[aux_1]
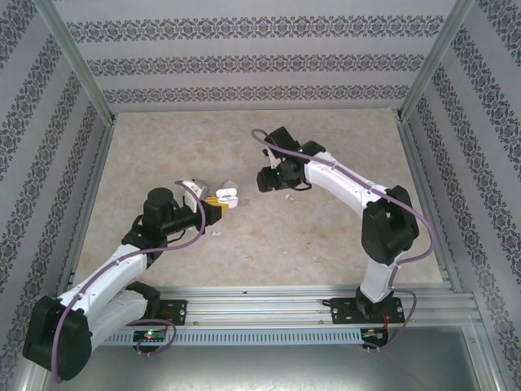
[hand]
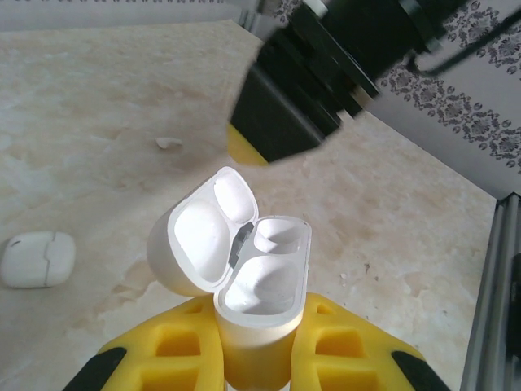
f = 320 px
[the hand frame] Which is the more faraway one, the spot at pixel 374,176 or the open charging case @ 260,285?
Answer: spot at pixel 374,176
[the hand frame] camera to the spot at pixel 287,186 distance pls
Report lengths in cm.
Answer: 41.9
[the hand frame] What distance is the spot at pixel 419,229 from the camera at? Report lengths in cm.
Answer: 45.2
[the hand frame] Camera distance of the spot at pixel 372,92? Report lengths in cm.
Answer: 16.6
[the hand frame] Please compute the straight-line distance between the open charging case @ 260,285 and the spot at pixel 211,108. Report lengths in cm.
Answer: 43.8
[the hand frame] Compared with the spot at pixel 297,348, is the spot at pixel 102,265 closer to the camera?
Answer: No
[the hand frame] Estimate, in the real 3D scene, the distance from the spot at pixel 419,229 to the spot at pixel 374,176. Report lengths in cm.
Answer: 10.5
